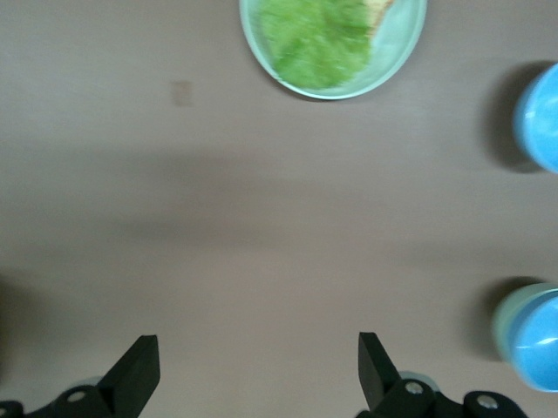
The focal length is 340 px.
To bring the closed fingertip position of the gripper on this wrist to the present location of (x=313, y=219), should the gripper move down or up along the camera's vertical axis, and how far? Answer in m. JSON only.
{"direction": "up", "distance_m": 0.053}

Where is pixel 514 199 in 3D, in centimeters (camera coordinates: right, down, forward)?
(30.6, -1.7, 44.0)

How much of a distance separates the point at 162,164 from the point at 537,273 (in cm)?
52.9

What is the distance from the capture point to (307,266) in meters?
0.466

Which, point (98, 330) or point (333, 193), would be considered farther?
point (98, 330)

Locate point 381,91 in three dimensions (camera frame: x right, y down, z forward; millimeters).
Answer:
(121, -147, 408)

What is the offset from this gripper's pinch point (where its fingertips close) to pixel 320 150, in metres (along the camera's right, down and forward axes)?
(0.059, -0.141, 0.262)

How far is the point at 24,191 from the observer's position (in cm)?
44.0

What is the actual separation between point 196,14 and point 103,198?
25.8cm

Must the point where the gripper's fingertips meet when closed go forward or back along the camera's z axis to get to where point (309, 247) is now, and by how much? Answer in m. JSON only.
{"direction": "forward", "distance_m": 0.295}

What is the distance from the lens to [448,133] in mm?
420

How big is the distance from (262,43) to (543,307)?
17.97 inches

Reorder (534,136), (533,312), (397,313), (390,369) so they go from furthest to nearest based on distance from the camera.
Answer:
(397,313) > (533,312) > (534,136) > (390,369)

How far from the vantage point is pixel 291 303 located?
0.480 meters

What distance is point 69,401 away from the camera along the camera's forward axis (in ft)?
0.330

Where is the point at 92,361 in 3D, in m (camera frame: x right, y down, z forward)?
(-0.287, 0.227, 0.508)

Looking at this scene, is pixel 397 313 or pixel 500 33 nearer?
pixel 500 33

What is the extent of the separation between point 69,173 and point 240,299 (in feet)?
0.921

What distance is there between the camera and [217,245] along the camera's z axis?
0.459m

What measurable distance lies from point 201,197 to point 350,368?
33.6 centimetres

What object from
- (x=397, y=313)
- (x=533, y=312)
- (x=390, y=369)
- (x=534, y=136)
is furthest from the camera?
(x=397, y=313)

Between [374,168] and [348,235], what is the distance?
0.095 metres

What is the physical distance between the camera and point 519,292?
1.470ft

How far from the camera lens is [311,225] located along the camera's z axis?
17.77 inches

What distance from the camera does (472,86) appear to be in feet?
1.331

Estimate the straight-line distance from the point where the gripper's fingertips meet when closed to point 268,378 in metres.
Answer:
0.397
